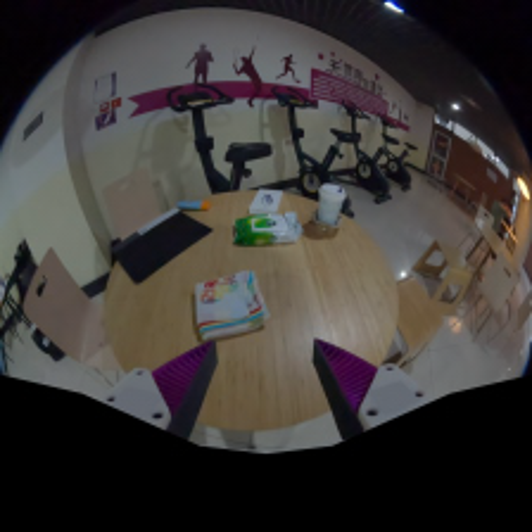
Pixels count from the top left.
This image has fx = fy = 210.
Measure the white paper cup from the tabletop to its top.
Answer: About 15.3 centimetres.
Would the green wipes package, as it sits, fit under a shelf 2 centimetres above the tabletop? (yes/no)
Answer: No.
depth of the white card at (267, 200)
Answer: About 81.2 centimetres.
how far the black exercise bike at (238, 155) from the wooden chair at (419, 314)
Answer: About 132.0 centimetres.
